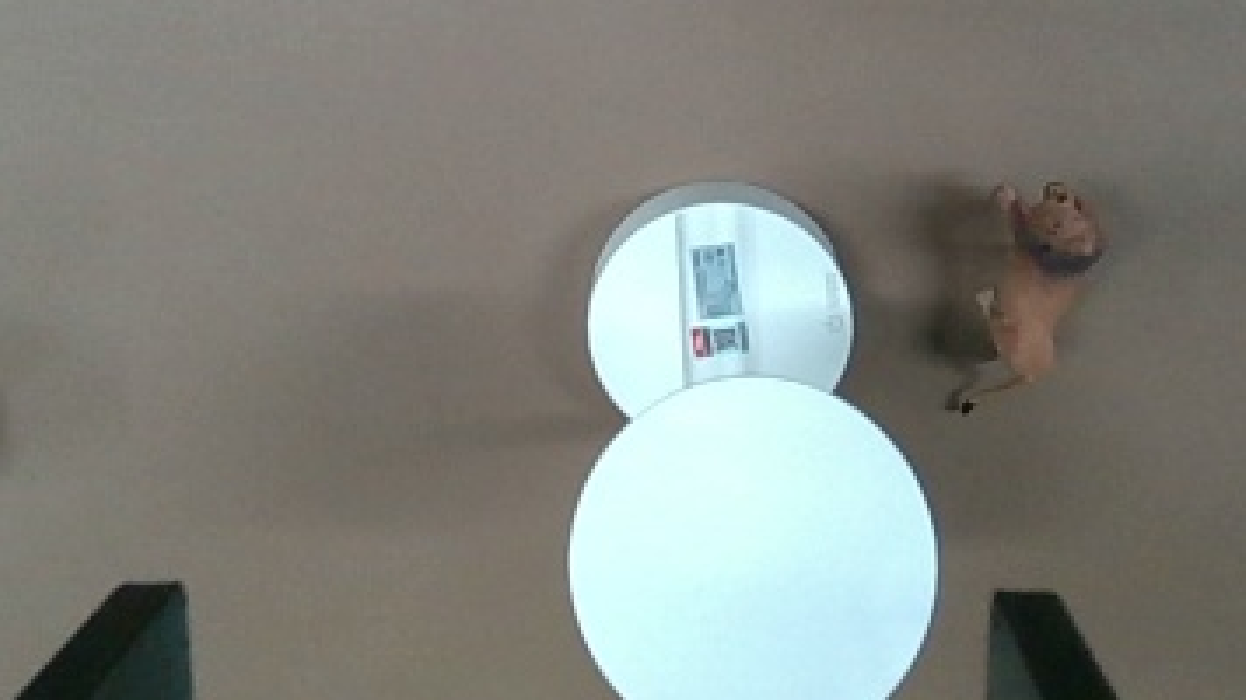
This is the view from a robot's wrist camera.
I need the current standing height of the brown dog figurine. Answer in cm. Around 7.4 cm
